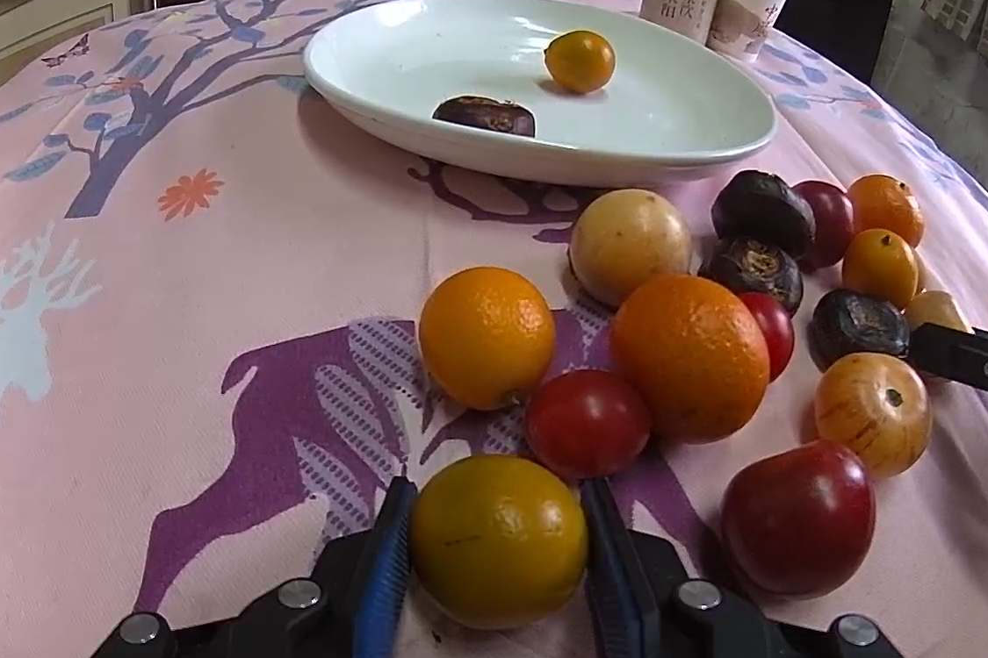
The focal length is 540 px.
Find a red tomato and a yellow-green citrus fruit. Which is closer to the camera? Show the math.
Red tomato: at (587, 424), depth ≈ 12.6 cm
Yellow-green citrus fruit: at (499, 542), depth ≈ 9.5 cm
Depths: 9.5 < 12.6
Closer to the camera: yellow-green citrus fruit
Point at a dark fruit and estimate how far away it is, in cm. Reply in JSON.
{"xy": [486, 117], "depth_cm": 19.6}
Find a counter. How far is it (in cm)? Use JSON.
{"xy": [111, 397], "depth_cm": 13.8}
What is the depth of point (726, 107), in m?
0.274
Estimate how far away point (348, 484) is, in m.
0.133
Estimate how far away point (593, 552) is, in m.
0.103
